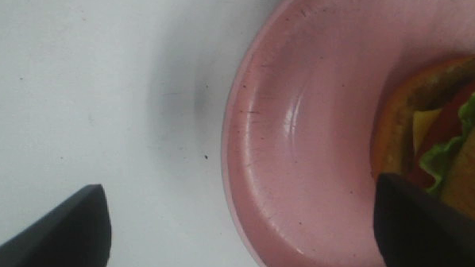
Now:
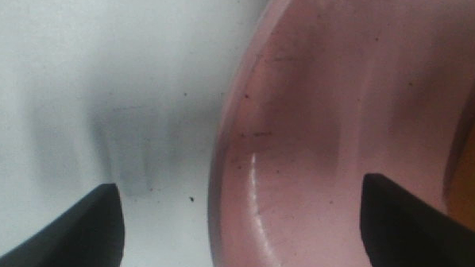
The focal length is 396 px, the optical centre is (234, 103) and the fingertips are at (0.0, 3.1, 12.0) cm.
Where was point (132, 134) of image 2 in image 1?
[172, 110]
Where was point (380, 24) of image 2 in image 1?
[323, 48]
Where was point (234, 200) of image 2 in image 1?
[234, 153]
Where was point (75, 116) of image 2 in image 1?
[140, 98]
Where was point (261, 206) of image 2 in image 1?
[251, 160]
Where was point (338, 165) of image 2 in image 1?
[300, 136]
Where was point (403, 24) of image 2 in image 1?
[337, 49]
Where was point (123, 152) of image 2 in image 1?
[165, 122]
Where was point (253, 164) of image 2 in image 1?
[247, 132]
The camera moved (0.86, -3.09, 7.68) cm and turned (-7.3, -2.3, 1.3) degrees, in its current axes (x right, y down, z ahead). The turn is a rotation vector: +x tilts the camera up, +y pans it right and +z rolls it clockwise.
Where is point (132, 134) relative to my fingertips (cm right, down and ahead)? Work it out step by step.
Match in image 1: (172, 110)
Lens distortion: small
With the camera's turn undone = (172, 110) rotated by (7.3, 2.3, -1.3) degrees = (188, 61)
Shift in y = 61 - 134 = -73 px
Pixels from centre = 61 - 103 = -42 px
Depth = (focal length · move down - pixels from centre · move ahead) / shift = (396 · (-3.09) - (-42) · 7.68) / (-73) = (-1223.64 - (-322.56)) / (-73) = -901.08 / (-73) = 12.3 cm
Right of the camera = (x - centre x) · depth / focal length = (132 - 234) · 12.3 / 396 = -3.2 cm
Down from the camera = (y - centre y) · depth / focal length = (134 - 103) · 12.3 / 396 = 1.0 cm
From the fingertips = (right, down, depth) - fingertips = (-3.2, 1.0, 12.3) - (0.0, 3.1, 12.0) = (-3.2, -2.1, 0.3) cm
If I closed now, would that point be between the fingertips? no
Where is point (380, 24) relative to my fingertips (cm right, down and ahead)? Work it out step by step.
Match in image 1: (323, 48)
Lens distortion: small
With the camera's turn undone = (323, 48) rotated by (7.3, 2.3, -1.3) degrees = (341, -8)
Shift in x = 341 - 380 = -39 px
Pixels from centre = 341 - 234 = 107 px
Depth = (focal length · move right - pixels from centre · move ahead) / shift = (396 · 0.86 - 107 · 7.68) / (-39) = (340.56 - 821.76) / (-39) = -481.2 / (-39) = 12.3 cm
Right of the camera = (x - centre x) · depth / focal length = (380 - 234) · 12.3 / 396 = 4.5 cm
Down from the camera = (y - centre y) · depth / focal length = (24 - 103) · 12.3 / 396 = -2.5 cm
From the fingertips = (right, down, depth) - fingertips = (4.5, -2.5, 12.3) - (0.0, 3.1, 12.0) = (4.5, -5.6, 0.3) cm
If I closed now, would that point be between the fingertips? no
